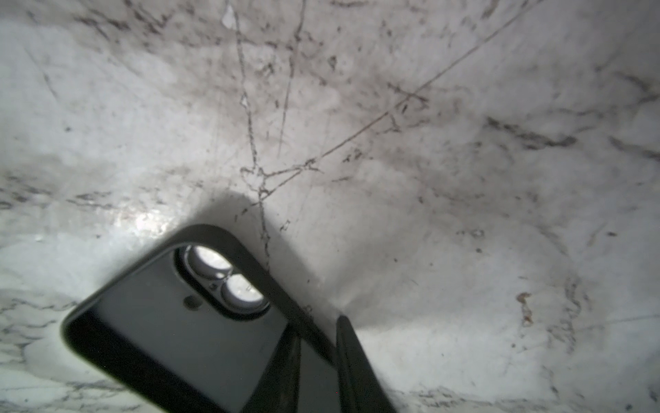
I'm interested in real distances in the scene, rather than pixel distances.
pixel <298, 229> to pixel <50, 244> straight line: 0.092 m
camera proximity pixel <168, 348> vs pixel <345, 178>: pixel <345, 178>
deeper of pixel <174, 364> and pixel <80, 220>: pixel <174, 364>
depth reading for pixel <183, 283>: 0.089 m
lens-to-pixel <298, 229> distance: 0.083 m
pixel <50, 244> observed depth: 0.085 m
